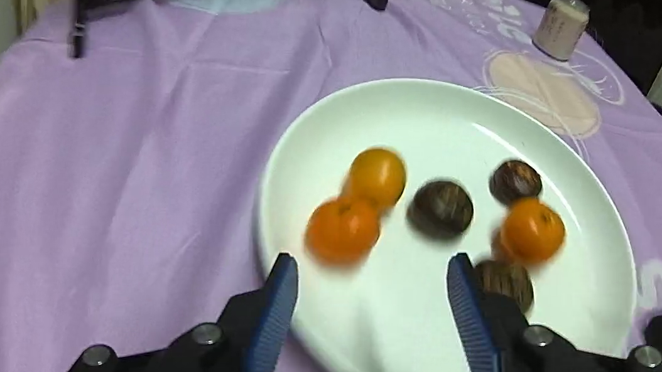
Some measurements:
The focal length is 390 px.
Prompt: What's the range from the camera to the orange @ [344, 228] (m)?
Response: 0.195 meters.

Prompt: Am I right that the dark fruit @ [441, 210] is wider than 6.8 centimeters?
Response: No.

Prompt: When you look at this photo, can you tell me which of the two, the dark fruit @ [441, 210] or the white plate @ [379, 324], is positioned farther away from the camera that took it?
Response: The dark fruit.

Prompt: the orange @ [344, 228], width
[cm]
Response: 3.8 centimeters.

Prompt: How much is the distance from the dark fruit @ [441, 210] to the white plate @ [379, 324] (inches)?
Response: 3.0 inches.

